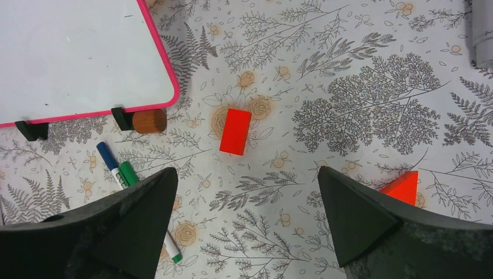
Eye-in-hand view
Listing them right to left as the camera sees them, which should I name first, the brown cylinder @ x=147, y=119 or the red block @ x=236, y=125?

the red block

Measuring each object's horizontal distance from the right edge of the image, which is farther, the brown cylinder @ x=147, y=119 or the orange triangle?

the brown cylinder

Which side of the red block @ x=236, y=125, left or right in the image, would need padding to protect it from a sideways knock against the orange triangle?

right

